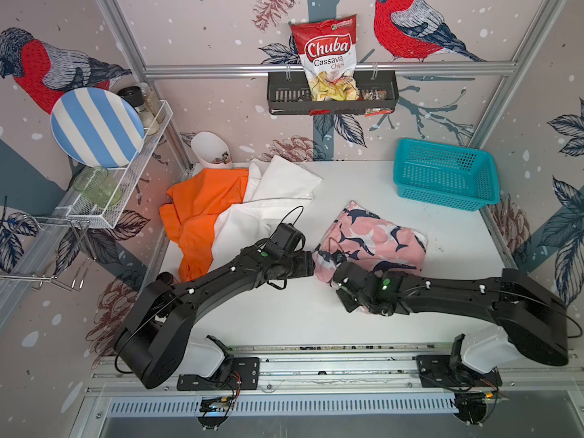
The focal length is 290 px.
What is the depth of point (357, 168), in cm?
123.3
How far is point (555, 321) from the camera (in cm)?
45.1
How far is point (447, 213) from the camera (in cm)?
107.3
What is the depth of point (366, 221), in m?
1.05
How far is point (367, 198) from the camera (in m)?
1.11
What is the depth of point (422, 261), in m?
0.93
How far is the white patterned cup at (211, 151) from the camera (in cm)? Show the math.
Opposite edges: (200, 162), (222, 140)
Physical size ≈ 12.1 cm
Size in pixels = √((222 - 200)² + (162 - 140)²) = 31 px
Depth = focal length × physical size / size in pixels = 290 × 12.1 / 31 = 113.2 cm
